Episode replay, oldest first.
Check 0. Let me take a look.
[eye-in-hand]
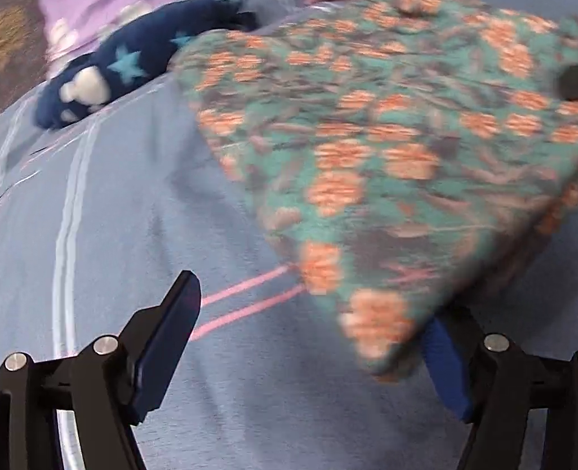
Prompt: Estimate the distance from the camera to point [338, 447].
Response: 124 mm

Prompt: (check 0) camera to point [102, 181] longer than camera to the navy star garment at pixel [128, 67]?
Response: no

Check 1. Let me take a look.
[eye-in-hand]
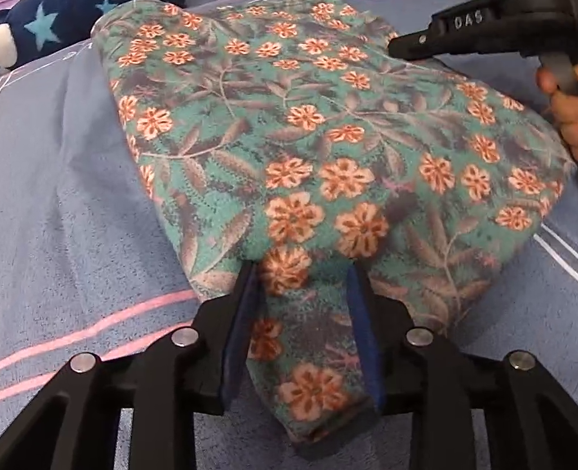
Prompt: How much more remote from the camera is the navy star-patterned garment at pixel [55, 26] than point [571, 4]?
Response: 174 mm

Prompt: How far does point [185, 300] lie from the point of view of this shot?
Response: 137 mm

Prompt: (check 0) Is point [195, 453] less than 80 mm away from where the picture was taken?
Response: no

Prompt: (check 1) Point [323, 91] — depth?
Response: 176 mm

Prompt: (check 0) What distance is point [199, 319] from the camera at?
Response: 174 mm

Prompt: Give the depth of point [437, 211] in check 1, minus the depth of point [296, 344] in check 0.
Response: -23 mm

